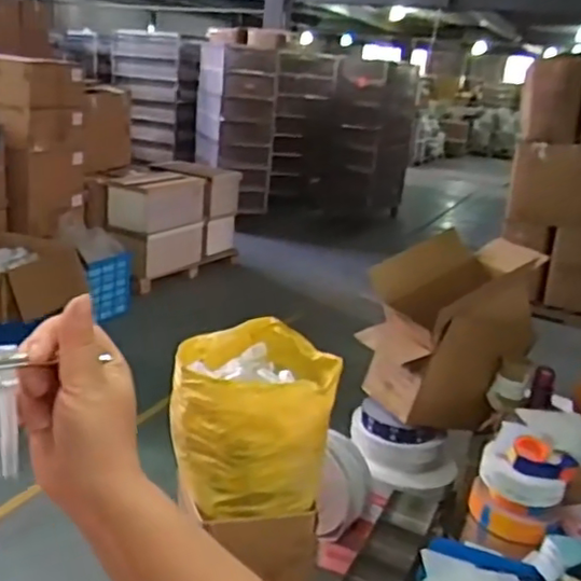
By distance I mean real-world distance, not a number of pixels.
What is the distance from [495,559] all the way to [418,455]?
0.688 meters

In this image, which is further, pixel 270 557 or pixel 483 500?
pixel 483 500

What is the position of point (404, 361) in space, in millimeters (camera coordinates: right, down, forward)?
(372, 232, 2187)

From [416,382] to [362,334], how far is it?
0.266 m

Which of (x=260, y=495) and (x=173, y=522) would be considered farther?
(x=260, y=495)

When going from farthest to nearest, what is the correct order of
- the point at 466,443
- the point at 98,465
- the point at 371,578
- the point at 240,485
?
the point at 466,443, the point at 371,578, the point at 240,485, the point at 98,465

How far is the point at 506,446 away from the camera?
5.698ft

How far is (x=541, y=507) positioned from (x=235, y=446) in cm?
87.2

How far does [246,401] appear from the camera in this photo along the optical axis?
1.346 m

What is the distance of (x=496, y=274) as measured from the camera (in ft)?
7.492

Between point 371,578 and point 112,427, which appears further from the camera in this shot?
point 371,578

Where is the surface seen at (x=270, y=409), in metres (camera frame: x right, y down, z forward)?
(-0.042, 0.241, 1.359)

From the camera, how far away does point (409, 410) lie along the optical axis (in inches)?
88.41

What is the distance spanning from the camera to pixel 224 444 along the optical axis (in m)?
1.361

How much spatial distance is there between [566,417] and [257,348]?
1000 mm

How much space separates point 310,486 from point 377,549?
1.222ft

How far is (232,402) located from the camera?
134.4 cm

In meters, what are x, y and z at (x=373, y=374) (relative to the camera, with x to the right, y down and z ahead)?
(0.289, 0.294, 2.338)

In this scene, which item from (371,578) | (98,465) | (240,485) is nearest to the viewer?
(98,465)

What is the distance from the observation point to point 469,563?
1.560m

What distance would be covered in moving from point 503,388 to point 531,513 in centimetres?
54.9

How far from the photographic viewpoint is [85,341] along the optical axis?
1.210 feet

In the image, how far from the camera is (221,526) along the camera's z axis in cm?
140.8
